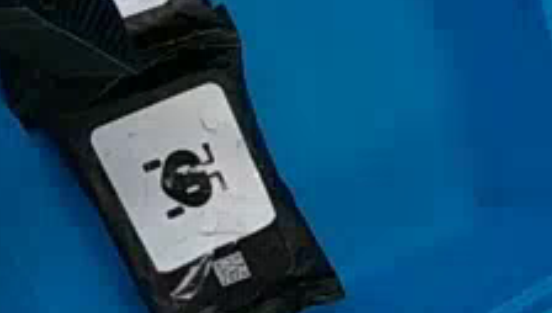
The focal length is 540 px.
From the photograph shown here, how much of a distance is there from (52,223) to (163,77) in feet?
0.26

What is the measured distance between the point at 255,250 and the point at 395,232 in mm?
83

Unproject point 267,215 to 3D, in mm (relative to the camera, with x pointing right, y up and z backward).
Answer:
(-3, -27, -238)

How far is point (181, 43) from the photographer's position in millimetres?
225

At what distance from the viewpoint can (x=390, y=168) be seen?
10.78 inches

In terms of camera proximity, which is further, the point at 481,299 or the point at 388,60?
the point at 388,60

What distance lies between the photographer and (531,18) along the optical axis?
21.4 centimetres

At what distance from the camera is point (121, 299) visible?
9.69 inches

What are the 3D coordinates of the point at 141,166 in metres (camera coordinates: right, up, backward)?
(-0.054, -0.005, -0.224)

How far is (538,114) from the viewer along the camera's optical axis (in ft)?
0.76

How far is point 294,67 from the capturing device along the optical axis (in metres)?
0.26

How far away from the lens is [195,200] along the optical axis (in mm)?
230

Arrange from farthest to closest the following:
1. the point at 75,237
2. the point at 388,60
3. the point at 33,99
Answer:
the point at 388,60 → the point at 75,237 → the point at 33,99

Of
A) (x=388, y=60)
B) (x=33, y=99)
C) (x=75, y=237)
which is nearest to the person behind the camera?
(x=33, y=99)

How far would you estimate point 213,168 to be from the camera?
0.758 ft

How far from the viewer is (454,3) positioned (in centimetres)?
25.0

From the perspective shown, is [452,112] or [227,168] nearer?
[227,168]

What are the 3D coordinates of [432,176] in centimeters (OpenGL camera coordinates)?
(8.4, -1.1, -27.9)

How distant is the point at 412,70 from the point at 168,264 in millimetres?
151

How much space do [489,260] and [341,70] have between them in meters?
0.12

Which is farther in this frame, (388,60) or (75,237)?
(388,60)

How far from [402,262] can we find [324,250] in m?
0.04

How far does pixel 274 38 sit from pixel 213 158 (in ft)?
0.22
